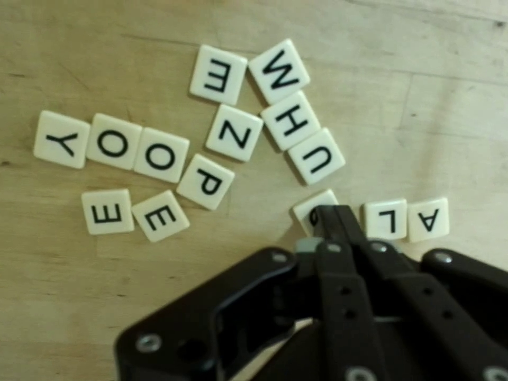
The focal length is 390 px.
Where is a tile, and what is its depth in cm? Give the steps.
Pixel: (61, 138)
Edge pixels: (56, 163), (68, 117)
Size in pixels = sqrt((68 - 56)**2 + (163 - 117)**2) = 48 px
True size ~ 1.9 cm
Depth = focal length * true size / size in pixels = 390 * 1.9 / 48 = 15.4 cm
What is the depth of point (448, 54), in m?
0.16
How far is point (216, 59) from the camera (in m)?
0.15
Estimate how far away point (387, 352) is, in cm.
8.5
